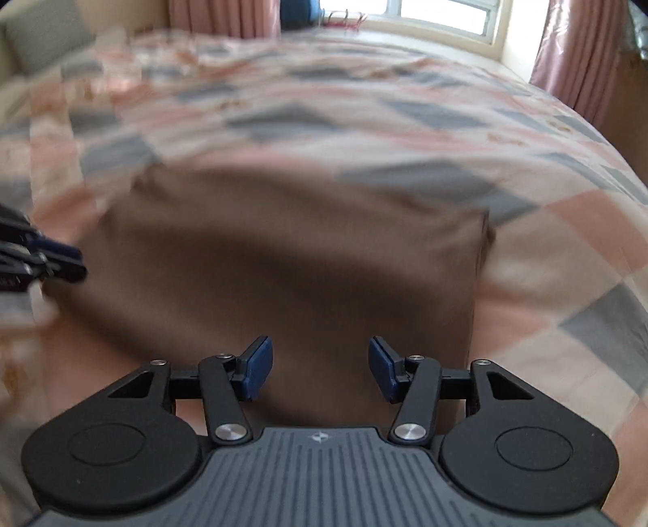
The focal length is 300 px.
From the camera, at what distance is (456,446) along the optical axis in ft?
0.164

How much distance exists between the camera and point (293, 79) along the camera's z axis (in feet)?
1.781

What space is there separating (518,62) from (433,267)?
201.5cm

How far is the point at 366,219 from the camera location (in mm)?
249

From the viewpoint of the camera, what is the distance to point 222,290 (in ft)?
0.692

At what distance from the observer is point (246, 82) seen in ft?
1.757

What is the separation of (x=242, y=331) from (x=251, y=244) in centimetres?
6.8

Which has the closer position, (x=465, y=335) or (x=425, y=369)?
(x=425, y=369)

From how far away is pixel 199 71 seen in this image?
58.8 cm

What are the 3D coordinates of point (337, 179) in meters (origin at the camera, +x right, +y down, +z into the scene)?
(0.016, -0.096, 0.297)

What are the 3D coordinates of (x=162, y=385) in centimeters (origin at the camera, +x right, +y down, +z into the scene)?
(-4.5, 3.1, 7.2)

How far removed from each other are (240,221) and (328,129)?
0.809ft

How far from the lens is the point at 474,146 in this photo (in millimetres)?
374

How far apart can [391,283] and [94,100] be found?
2.601ft

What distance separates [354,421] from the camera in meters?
0.163

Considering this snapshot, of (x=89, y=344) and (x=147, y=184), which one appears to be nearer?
(x=89, y=344)

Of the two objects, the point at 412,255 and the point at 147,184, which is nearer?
the point at 412,255

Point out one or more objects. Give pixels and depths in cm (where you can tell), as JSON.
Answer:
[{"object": "garment", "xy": [283, 259], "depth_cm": 21.7}, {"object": "grey cushion", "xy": [44, 36]}]
